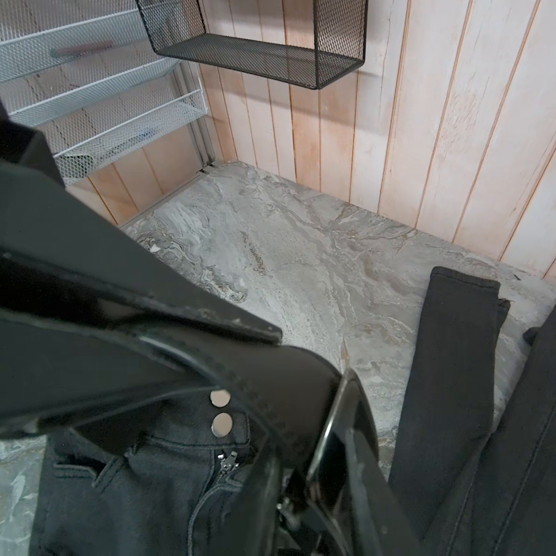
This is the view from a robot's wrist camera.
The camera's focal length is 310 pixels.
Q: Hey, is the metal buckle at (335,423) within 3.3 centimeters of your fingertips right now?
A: Yep.
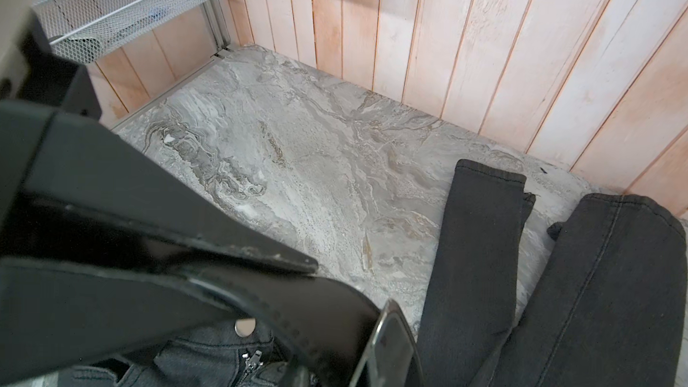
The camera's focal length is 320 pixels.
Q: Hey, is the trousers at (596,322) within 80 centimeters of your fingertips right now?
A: Yep.
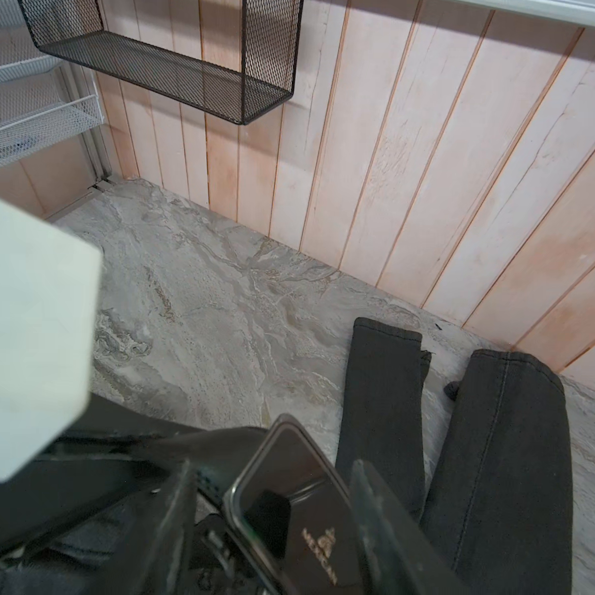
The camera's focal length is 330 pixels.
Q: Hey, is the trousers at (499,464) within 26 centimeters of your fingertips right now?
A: Nope.
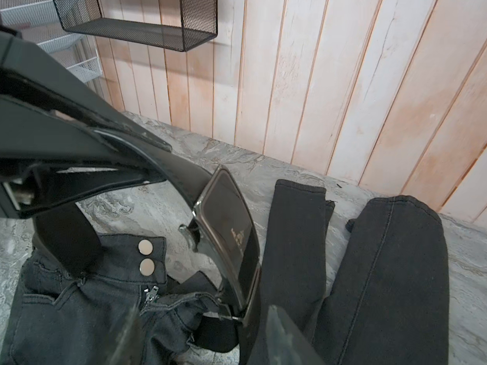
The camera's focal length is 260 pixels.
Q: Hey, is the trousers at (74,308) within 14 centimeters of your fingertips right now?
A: Nope.
